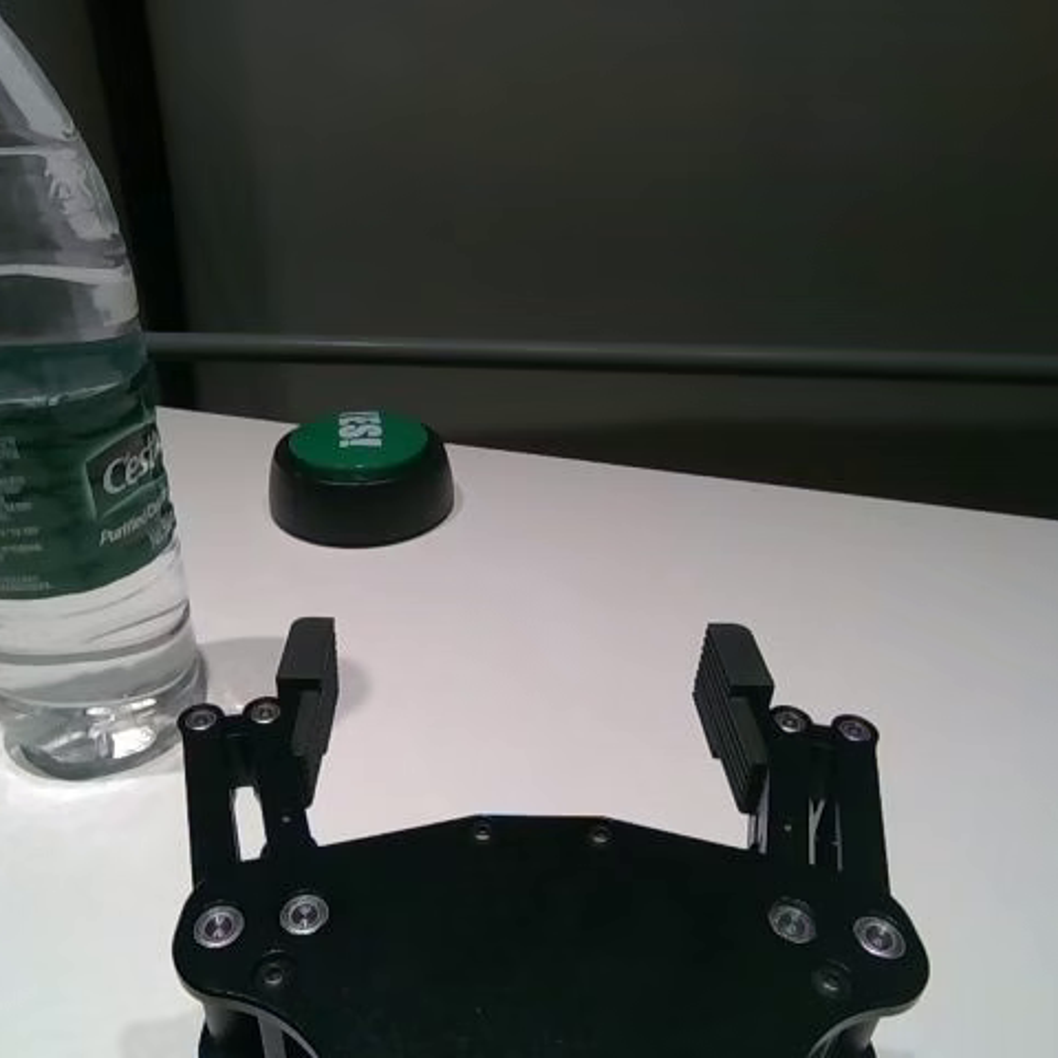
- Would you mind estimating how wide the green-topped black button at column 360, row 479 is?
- 8.0 centimeters
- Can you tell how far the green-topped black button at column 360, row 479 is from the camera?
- 37.2 centimeters
